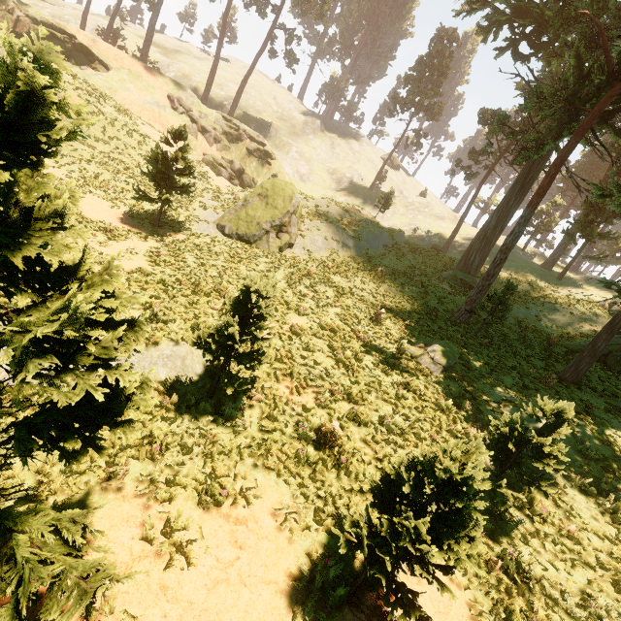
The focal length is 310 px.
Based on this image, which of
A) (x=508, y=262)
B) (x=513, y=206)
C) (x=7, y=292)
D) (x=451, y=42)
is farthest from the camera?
(x=451, y=42)

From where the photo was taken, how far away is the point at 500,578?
6.72 metres

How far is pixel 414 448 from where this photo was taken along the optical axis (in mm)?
9008

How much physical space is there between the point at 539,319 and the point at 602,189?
11893 mm

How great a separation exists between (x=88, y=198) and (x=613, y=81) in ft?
99.0

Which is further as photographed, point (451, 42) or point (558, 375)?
point (451, 42)

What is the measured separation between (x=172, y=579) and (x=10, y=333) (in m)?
4.69

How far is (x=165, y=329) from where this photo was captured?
949cm

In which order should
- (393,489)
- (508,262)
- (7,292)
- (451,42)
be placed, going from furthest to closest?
(451,42) > (508,262) > (393,489) > (7,292)

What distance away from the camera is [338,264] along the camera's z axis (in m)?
20.9

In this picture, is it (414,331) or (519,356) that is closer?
(414,331)

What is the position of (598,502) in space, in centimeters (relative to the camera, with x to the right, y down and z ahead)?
(818, 545, 883)

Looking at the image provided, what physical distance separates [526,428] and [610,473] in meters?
5.40

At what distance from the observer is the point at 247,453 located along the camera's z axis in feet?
23.6

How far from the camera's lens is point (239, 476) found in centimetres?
659

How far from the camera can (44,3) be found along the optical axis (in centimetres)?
5369

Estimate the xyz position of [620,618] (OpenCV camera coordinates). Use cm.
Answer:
(617, 613, 618)

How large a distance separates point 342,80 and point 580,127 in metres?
65.3

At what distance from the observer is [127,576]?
132 inches

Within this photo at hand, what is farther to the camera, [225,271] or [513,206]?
[513,206]

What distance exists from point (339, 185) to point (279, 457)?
54254mm

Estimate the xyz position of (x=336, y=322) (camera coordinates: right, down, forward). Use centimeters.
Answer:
(117, 55, 1414)

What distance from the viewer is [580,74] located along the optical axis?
60.7ft
